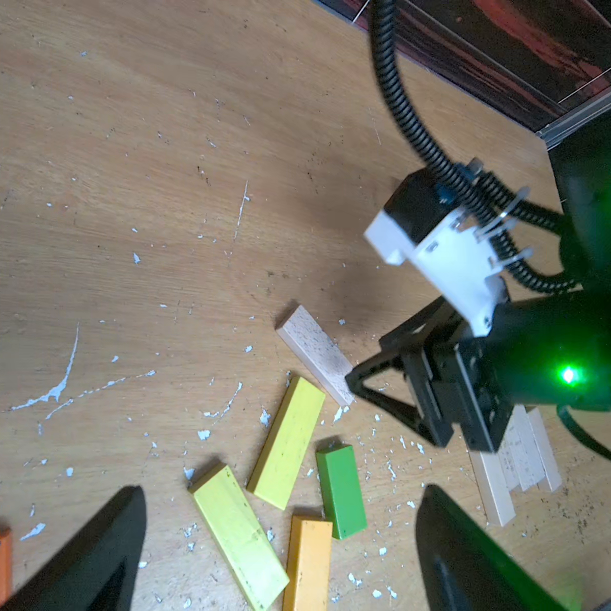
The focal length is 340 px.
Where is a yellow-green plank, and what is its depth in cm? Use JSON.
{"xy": [239, 537], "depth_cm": 23.2}
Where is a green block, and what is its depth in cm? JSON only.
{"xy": [334, 461], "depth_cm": 28.0}
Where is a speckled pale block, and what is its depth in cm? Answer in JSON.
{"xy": [300, 332], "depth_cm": 29.3}
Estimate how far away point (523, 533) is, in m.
0.389
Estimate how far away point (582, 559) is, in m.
0.431
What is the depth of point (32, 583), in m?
0.063
